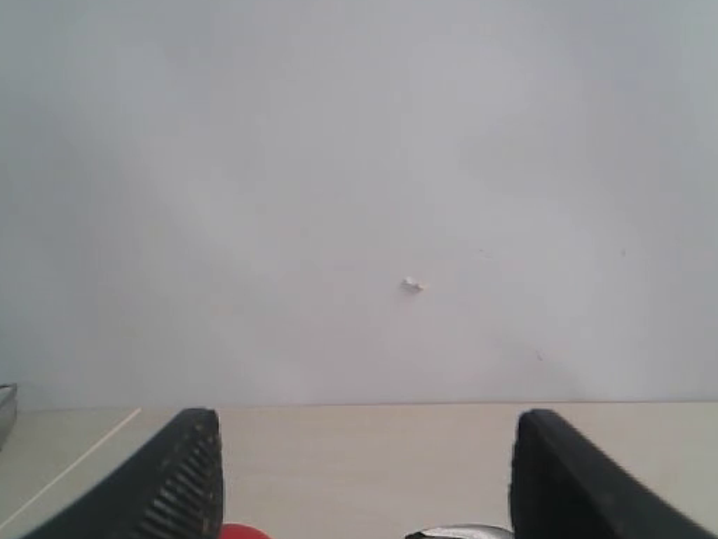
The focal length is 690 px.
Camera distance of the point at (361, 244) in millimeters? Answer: From the viewpoint of this photo, the point at (361, 244) is 538 mm away.
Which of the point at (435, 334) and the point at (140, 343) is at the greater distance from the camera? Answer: Of the point at (435, 334) and the point at (140, 343), the more distant from the viewpoint is the point at (140, 343).
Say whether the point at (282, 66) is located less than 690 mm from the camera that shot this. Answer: yes
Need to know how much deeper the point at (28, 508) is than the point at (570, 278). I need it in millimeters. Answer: How much farther the point at (28, 508) is than the point at (570, 278) from the camera: 124 mm.
